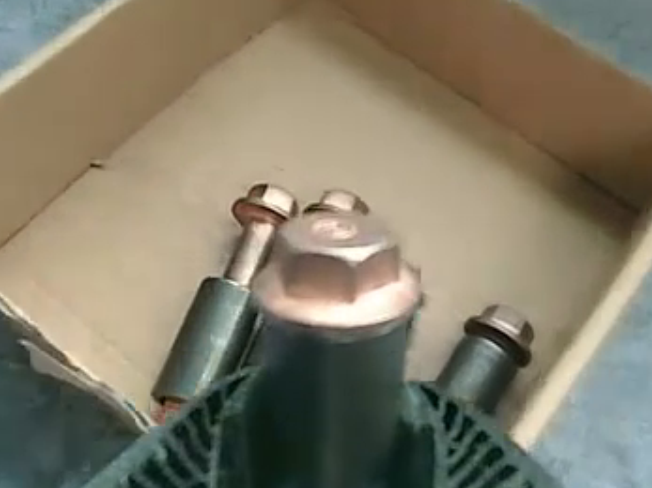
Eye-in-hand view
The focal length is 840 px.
Input: If I'm looking through this camera, how far away is the sleeved bolt @ <339, 276>, in meters? Round it.
Output: 0.10
Input: Determine whether the spot at <294, 485> is positioned farther from the camera than the spot at <192, 100>. Answer yes or no.
Output: No
Input: How far is the sleeved bolt @ <339, 276> located from the spot at <77, 218>, in meters? Round it.
Output: 0.17
Input: what is distance of the spot at <77, 218> to the camera
Use meters. Round it.
Output: 0.25
Input: At what distance from the camera does the spot at <279, 186> appear, in meters? Round it.
Output: 0.26
Input: Hey, which is nearer the camera, the spot at <371, 74> or the spot at <2, 220>?
Output: spot at <2, 220>
Input: What's the distance from my viewpoint to the spot at <361, 350>, in meters? Round it.
Output: 0.10
